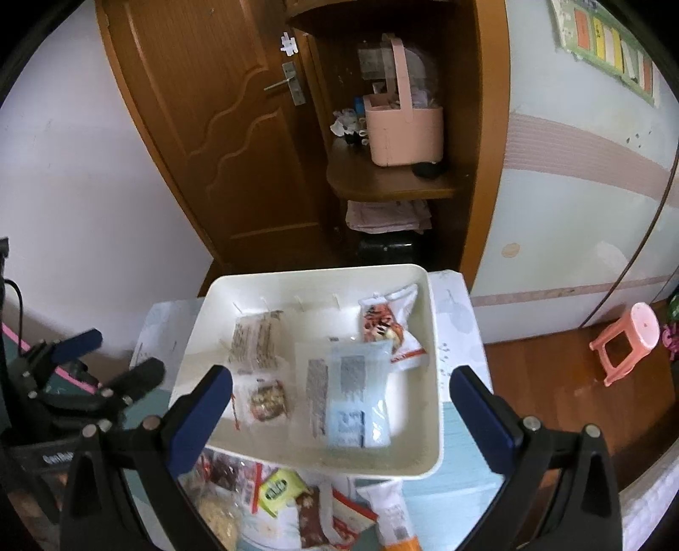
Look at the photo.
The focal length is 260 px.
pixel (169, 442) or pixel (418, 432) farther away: pixel (418, 432)
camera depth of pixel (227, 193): 1136 millimeters
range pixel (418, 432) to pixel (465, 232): 400 millimeters
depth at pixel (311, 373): 303 millimeters
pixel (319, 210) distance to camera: 1225 millimeters
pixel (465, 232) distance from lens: 486 millimeters
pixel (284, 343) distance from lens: 337 millimeters
